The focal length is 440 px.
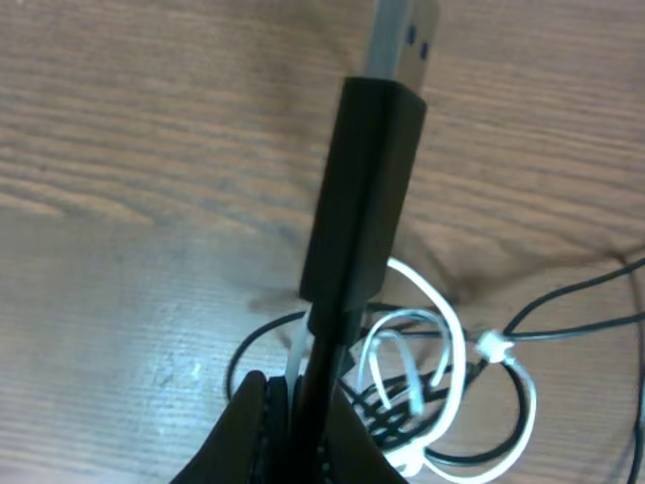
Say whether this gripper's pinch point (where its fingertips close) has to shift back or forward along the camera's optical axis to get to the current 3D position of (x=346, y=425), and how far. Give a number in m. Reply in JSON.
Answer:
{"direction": "back", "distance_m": 0.024}

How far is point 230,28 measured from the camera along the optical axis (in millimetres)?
284

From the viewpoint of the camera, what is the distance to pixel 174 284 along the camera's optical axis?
29.2 centimetres

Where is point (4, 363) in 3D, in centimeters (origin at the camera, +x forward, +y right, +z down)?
(28.2, -21.8, 8.4)

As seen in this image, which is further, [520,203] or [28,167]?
[520,203]

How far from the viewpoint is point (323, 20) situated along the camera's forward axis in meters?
0.291

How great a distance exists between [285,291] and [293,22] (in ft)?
0.592

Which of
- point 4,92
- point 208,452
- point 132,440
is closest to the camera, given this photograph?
point 208,452

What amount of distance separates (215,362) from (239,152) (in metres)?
0.145

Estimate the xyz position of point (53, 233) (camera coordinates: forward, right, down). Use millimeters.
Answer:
(279, -181, -6)

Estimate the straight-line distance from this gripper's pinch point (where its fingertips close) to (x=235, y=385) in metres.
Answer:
0.225

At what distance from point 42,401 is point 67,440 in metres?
0.033

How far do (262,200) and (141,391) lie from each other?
15.7 centimetres

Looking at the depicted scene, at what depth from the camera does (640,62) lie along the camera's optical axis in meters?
0.320

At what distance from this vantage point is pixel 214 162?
0.289 meters

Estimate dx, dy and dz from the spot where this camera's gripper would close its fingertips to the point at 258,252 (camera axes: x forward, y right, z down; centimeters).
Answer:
(20.2, -3.6, -2.7)

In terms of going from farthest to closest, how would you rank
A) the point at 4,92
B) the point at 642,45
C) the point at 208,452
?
the point at 642,45
the point at 4,92
the point at 208,452

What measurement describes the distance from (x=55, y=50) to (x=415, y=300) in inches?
11.60

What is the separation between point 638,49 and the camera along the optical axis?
0.319 meters

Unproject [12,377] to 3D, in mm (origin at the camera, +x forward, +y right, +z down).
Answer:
(283, -214, 93)

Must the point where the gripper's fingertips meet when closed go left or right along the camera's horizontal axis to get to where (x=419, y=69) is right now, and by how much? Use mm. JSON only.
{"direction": "right", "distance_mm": 73}

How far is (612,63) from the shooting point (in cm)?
31.8

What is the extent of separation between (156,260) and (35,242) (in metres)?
0.081

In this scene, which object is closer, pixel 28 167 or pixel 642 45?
pixel 28 167

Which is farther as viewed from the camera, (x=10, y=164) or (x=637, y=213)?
(x=637, y=213)

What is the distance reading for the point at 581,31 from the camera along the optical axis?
0.313 m

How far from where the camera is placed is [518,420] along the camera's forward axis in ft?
1.083
